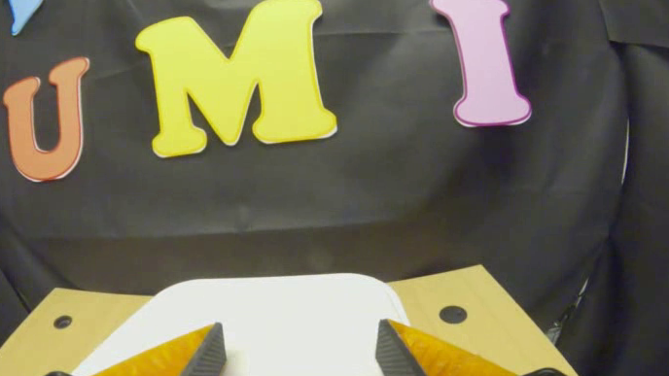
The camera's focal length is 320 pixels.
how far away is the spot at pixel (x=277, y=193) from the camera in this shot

Roughly 553 mm.

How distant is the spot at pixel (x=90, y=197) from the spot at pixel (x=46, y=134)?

Roughly 212 mm.

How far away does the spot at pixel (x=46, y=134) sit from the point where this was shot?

Roughly 450 mm.

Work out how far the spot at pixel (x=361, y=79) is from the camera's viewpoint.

Roughly 496 mm.

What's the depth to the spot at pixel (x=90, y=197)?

Roughly 506 mm.

